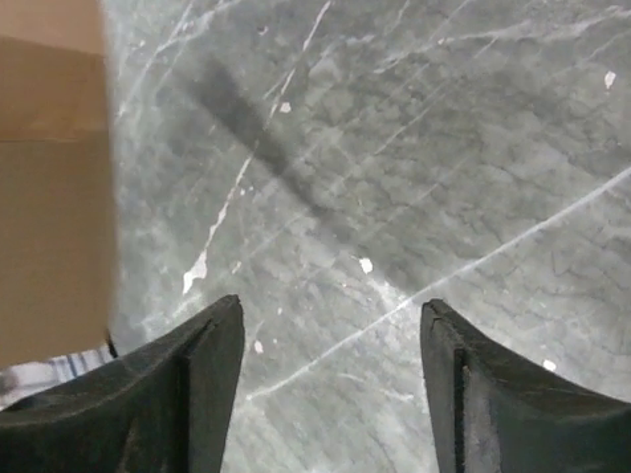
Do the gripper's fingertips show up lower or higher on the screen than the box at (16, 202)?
Lower.
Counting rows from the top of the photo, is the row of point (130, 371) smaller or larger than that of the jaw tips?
Larger.
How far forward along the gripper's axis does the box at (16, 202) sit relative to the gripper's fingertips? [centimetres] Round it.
Approximately 3 centimeters.
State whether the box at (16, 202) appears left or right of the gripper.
Left.
